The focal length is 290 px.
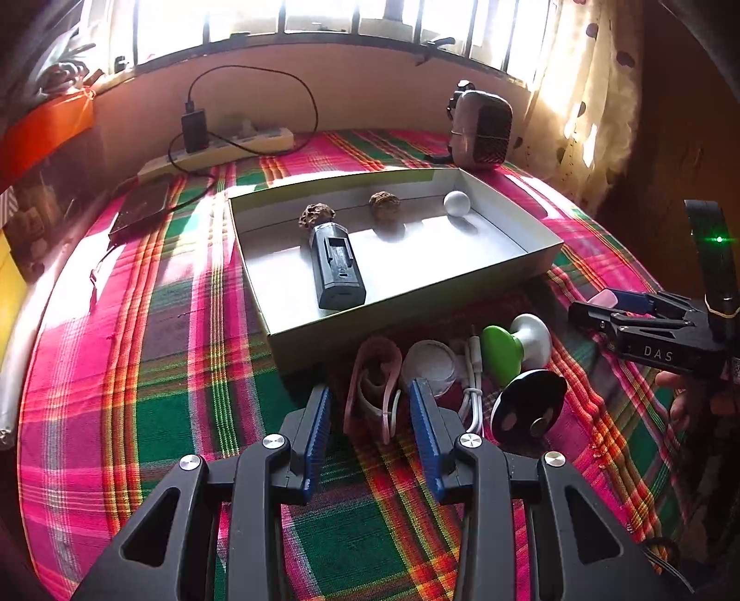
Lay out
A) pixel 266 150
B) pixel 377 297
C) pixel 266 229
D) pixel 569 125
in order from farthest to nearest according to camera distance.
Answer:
1. pixel 569 125
2. pixel 266 150
3. pixel 266 229
4. pixel 377 297

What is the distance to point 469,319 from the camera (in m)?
0.177

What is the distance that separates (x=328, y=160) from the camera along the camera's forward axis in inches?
13.75

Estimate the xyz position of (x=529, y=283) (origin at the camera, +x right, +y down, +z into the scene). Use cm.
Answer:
(13.2, -2.6, 20.9)

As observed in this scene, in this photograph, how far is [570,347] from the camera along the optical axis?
170mm

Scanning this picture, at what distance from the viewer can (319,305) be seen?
0.160m

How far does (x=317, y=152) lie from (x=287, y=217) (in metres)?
0.219

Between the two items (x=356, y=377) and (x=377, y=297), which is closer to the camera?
(x=356, y=377)

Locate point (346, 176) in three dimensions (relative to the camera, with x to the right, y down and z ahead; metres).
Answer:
(-0.020, -0.119, 0.227)

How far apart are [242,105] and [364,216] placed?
390 millimetres

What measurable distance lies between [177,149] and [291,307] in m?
0.416

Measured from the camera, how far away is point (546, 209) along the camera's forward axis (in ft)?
1.108

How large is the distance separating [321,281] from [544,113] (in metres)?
0.854

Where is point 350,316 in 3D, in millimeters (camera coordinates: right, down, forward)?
(-9, 1, 125)

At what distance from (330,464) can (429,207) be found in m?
0.248

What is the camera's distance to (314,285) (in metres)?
0.182

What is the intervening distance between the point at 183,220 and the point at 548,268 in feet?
1.157

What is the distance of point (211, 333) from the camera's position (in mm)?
152

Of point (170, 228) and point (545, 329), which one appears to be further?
point (170, 228)

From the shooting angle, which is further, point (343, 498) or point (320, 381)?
point (320, 381)

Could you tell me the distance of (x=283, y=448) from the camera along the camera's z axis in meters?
0.073

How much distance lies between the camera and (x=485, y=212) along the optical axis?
0.270 m

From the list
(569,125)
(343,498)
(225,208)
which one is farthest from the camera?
(569,125)
